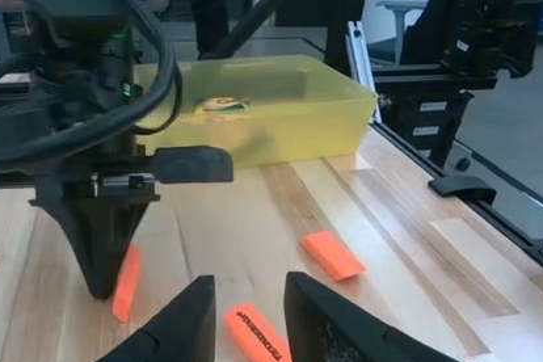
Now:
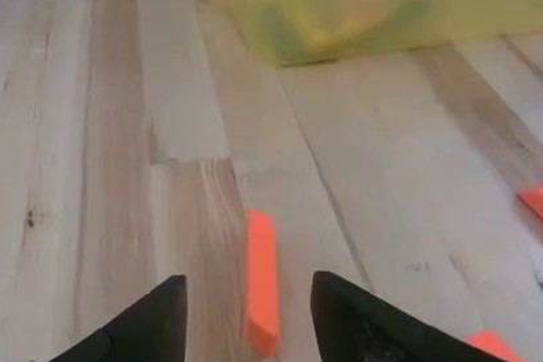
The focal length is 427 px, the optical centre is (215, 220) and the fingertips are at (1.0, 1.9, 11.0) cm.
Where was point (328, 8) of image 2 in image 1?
[200, 140]
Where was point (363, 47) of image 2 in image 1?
[232, 165]
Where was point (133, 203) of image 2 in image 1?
[60, 251]
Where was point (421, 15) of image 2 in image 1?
[267, 145]
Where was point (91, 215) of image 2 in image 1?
[33, 257]
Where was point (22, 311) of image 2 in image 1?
out of view
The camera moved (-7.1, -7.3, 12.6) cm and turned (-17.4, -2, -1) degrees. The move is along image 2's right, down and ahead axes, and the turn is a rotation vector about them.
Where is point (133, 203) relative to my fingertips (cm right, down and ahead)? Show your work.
Same point in image 1: (60, 251)
Lens distortion: small
Without the rotation = (60, 251) rotated by (17.4, 2, 1) degrees = (74, 117)
Shift in y = 117 − 203 = -86 px
Pixels from centre = 117 − 220 = -103 px
Depth = (focal length × move down − pixels from centre × move ahead) ÷ shift = (427 × (-7.3) − (-103) × 12.6) ÷ (-86) = (-3117.1 − (-1297.8)) ÷ (-86) = -1819.3 ÷ (-86) = 21.2 cm
Right of the camera = (x − centre x) × depth ÷ focal length = (133 − 215) × 21.2 ÷ 427 = -4.1 cm
Down from the camera = (y − centre y) × depth ÷ focal length = (203 − 220) × 21.2 ÷ 427 = -0.8 cm
Offset = (right, down, depth) − fingertips = (-4.1, -0.8, 21.2) − (1.0, 1.9, 11.0) = (-5.1, -2.7, 10.2) cm
Would the fingertips close on that exact spot? no
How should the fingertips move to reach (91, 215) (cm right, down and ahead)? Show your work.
Same point in image 1: (33, 257)
Lens distortion: small
Without the rotation = (33, 257) rotated by (17.4, 2, 1) degrees = (47, 123)
Shift in y = 123 − 215 = -92 px
Pixels from centre = 123 − 220 = -97 px
Depth = (focal length × move down − pixels from centre × move ahead) ÷ shift = (427 × (-7.3) − (-97) × 12.6) ÷ (-92) = (-3117.1 − (-1222.2)) ÷ (-92) = -1894.9 ÷ (-92) = 20.6 cm
Right of the camera = (x − centre x) × depth ÷ focal length = (91 − 215) × 20.6 ÷ 427 = -6.0 cm
Down from the camera = (y − centre y) × depth ÷ focal length = (215 − 220) × 20.6 ÷ 427 = -0.2 cm
Offset = (right, down, depth) − fingertips = (-6.0, -0.2, 20.6) − (1.0, 1.9, 11.0) = (-7.0, -2.1, 9.6) cm
Would the fingertips close on that exact spot? no
